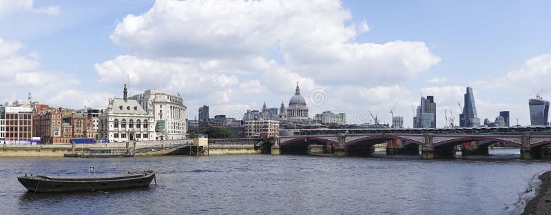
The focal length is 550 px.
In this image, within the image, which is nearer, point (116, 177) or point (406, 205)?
point (406, 205)

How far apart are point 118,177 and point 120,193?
461 cm

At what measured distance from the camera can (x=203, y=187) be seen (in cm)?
7444

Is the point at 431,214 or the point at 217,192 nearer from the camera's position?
the point at 431,214

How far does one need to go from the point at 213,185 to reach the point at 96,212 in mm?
25386

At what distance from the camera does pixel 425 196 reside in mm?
66125

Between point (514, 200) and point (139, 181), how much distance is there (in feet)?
150

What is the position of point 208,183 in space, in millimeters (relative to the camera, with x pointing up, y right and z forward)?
(-10923, -9638, 79562)

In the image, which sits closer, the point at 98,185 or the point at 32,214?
the point at 32,214

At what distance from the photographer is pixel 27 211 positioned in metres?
54.9

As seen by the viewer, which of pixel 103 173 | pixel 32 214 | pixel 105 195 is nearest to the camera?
pixel 32 214

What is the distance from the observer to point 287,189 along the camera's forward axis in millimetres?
73500

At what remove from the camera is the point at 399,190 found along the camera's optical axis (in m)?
71.5

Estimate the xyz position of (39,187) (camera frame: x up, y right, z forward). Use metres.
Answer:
(-9.47, -28.09, 66.00)

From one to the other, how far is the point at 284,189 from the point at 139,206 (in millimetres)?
21867

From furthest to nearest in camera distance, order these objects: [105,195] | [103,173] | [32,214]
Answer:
[103,173] → [105,195] → [32,214]

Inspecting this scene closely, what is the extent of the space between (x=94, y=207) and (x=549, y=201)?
147ft

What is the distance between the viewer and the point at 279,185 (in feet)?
257

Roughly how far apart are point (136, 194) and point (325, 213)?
25.2 meters

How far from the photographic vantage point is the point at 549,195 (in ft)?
185

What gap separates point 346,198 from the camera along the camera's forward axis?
6469cm

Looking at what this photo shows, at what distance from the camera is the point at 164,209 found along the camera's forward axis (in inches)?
2231

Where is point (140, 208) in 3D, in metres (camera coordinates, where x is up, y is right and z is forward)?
(-10.32, -13.78, 56.72)
